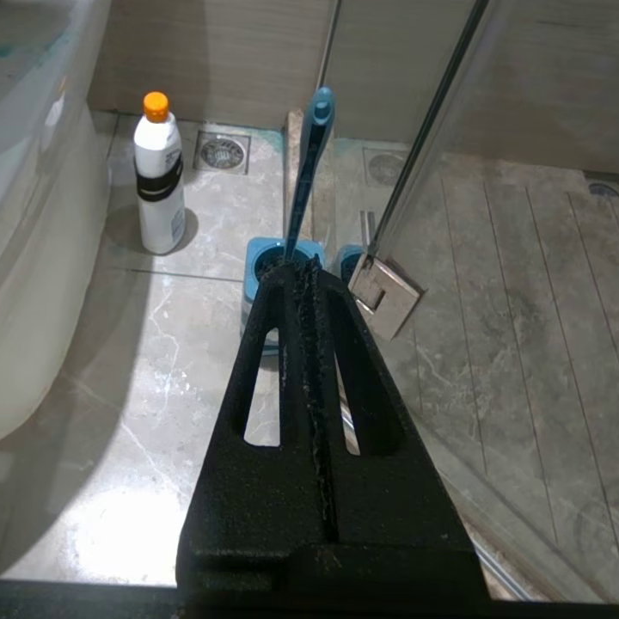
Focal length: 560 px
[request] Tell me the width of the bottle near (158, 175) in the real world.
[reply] The bottle near (158, 175) measures 0.068 m across.
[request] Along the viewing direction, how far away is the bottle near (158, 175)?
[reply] The bottle near (158, 175) has a depth from the camera of 0.755 m.
